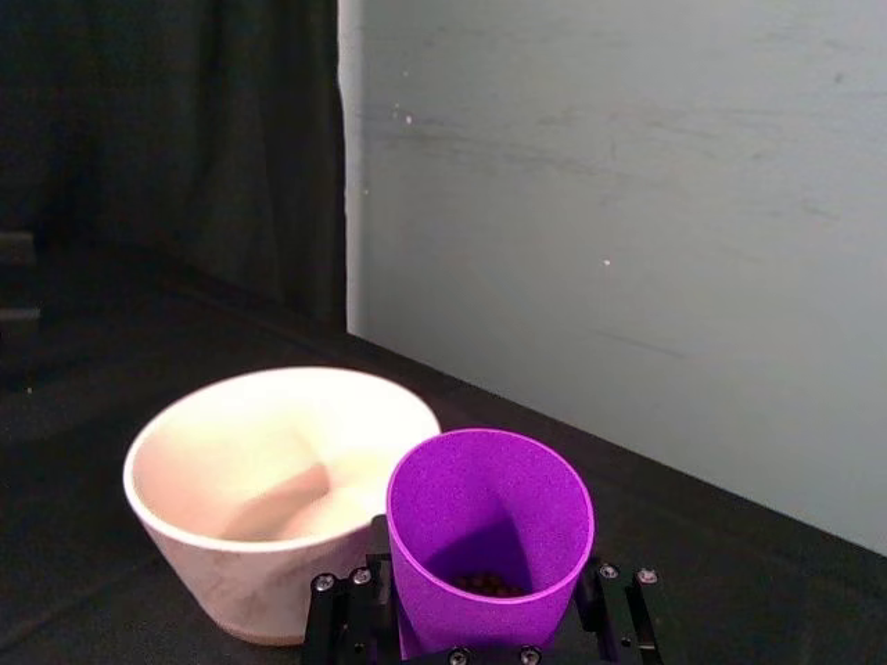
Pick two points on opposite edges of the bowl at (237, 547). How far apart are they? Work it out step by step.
Physical span ≈ 12.8 cm
Edges: (182, 579), (368, 374)
Span in the image = √((368 − 182)² + (579 − 374)²) = 277 px
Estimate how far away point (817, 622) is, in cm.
25.5
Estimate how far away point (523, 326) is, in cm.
78.5
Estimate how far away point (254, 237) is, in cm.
84.9
